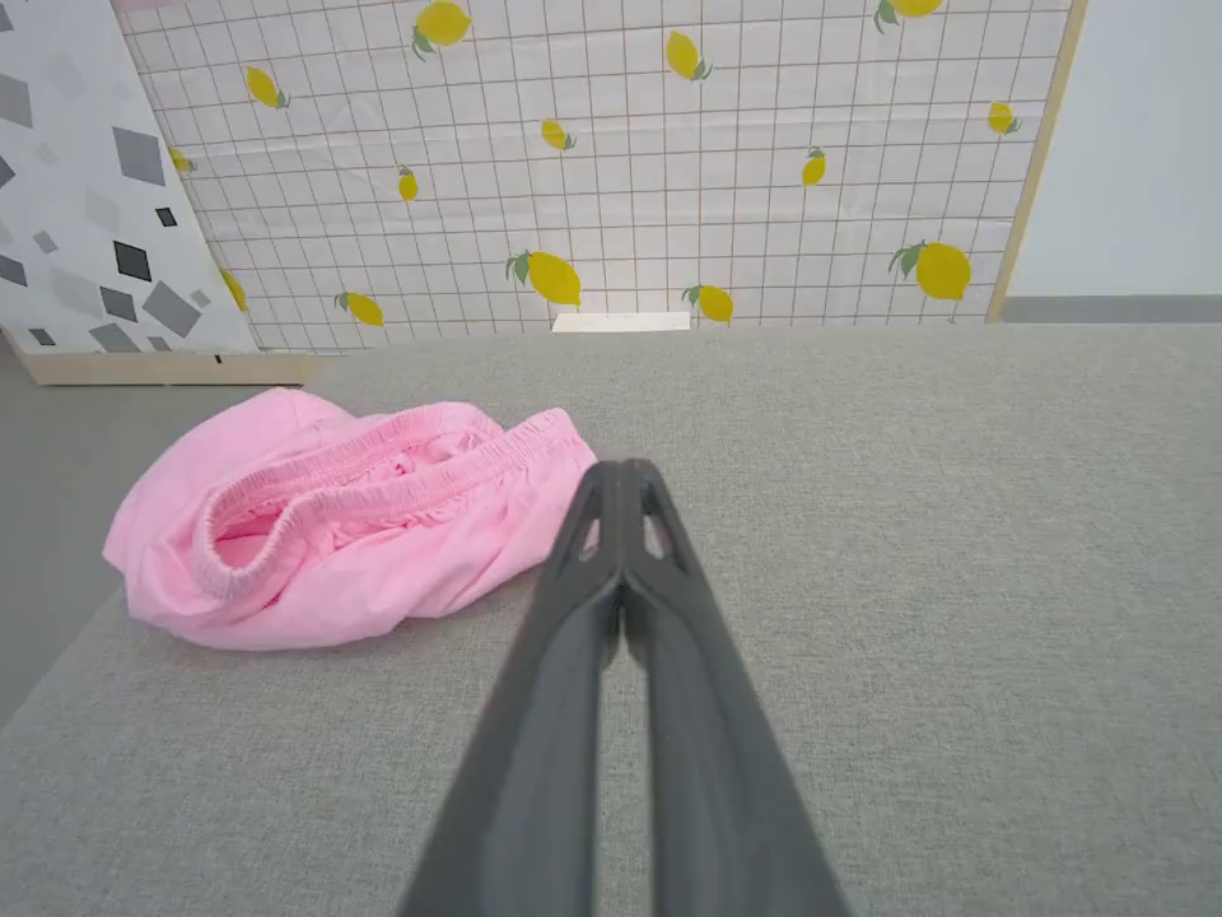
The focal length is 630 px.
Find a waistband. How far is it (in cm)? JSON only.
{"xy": [497, 446], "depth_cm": 31.0}
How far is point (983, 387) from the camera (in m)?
0.389
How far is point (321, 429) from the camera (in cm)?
34.6
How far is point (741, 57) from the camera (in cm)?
80.4
